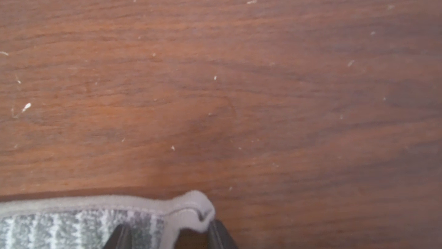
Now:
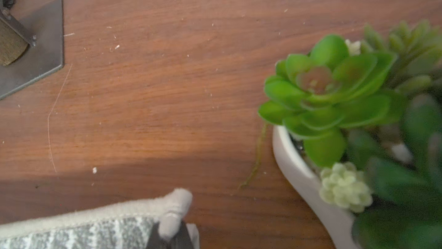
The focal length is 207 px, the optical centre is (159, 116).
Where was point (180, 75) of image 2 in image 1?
[165, 194]
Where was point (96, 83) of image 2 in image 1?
[2, 191]
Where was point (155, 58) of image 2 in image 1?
[113, 146]
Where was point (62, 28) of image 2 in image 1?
out of view
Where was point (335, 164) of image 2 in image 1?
out of view
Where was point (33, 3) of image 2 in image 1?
out of view
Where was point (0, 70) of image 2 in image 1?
out of view
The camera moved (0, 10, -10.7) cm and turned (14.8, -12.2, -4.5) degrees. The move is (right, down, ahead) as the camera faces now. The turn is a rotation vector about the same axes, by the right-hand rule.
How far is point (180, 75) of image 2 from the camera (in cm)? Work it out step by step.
Same point in image 1: (165, 194)
Lens distortion: small, but non-square pixels can throw off triangulation
Estimated depth: about 19.8 cm
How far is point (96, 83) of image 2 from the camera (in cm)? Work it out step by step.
Same point in image 1: (2, 191)
Lens distortion: small, but non-square pixels can throw off triangulation
Estimated depth: about 23.1 cm
